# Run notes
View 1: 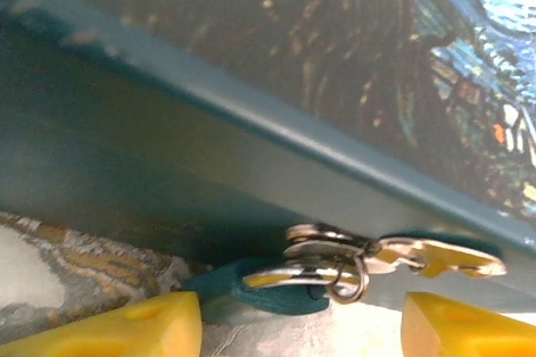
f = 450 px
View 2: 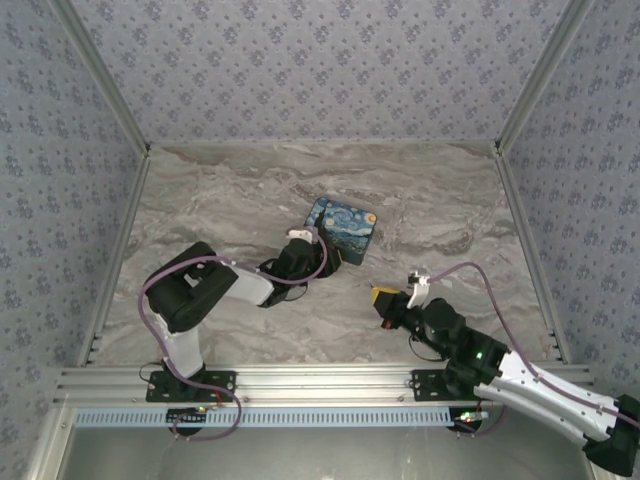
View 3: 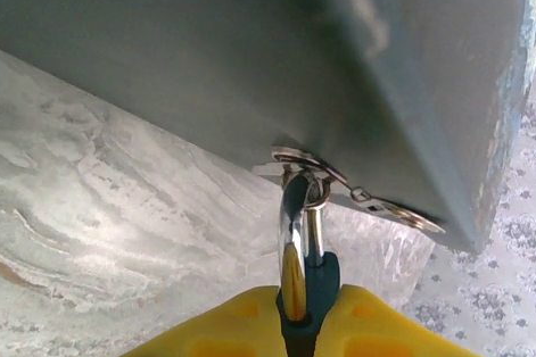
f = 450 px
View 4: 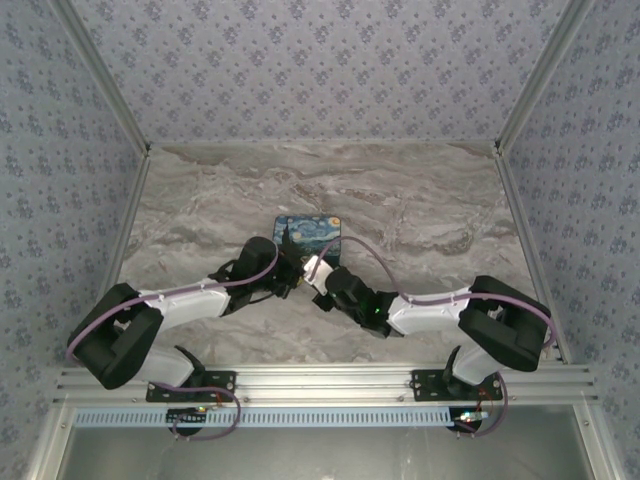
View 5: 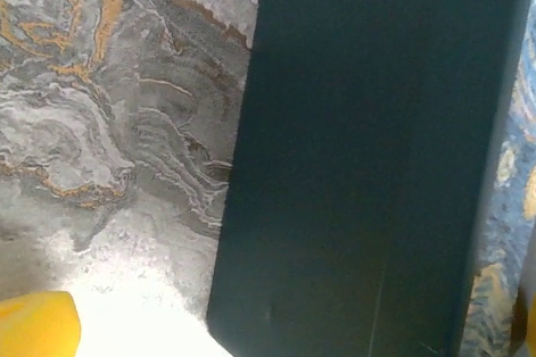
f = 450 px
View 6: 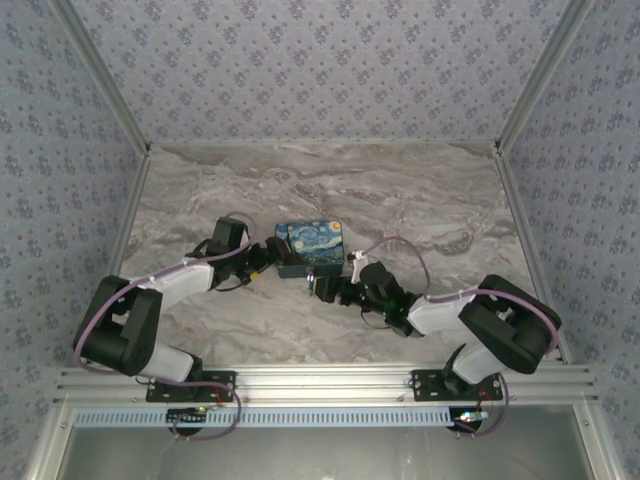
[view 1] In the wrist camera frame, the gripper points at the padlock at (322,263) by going up.
